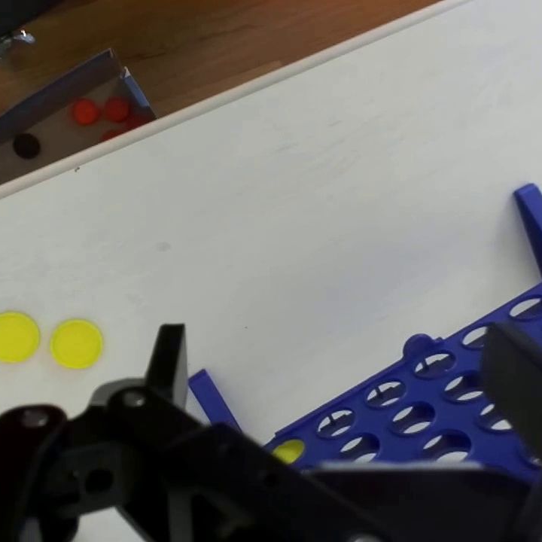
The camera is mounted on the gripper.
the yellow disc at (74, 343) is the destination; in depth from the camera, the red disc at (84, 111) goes closer
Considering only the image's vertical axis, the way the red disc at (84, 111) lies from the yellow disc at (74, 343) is up.
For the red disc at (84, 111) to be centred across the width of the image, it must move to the right.
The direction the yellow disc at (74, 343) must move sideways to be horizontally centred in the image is right.
